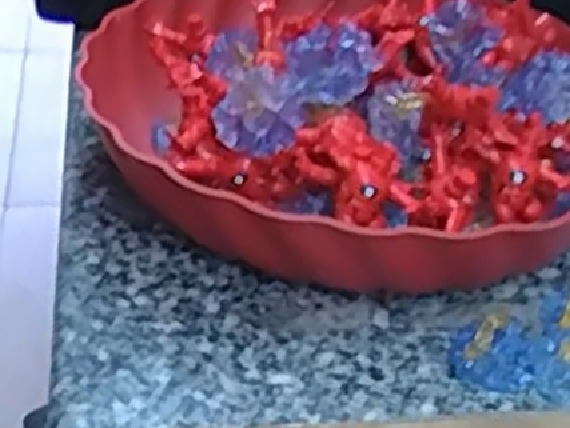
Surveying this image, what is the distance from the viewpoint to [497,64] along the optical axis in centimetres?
44.3

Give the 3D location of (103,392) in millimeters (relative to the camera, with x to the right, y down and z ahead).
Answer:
(-61, 60, 353)

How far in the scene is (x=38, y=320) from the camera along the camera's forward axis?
5.110 feet

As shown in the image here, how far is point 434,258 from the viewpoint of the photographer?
36.7cm

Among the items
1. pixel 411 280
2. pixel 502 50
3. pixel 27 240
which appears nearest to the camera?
pixel 411 280

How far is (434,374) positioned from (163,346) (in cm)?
9.6

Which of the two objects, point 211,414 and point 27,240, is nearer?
point 211,414

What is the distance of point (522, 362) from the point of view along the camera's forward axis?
37.5cm

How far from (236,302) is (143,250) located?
4.9cm

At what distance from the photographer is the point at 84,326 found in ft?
1.245

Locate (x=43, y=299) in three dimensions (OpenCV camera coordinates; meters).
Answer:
(-0.357, 0.126, 1.562)

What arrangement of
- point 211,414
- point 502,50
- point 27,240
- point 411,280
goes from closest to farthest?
point 211,414 → point 411,280 → point 502,50 → point 27,240

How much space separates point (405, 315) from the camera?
0.400m

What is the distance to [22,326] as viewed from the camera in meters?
1.561

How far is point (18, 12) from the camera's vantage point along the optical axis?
7.038ft

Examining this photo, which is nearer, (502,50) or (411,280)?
(411,280)

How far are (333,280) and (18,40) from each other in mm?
1850

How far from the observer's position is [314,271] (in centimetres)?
38.8

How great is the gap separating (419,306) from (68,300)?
13.2 centimetres

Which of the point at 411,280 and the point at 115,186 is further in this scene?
the point at 115,186

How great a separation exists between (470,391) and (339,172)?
0.303ft

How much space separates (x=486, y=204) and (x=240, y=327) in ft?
0.350

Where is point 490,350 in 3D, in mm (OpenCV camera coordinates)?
(73, 48, 375)
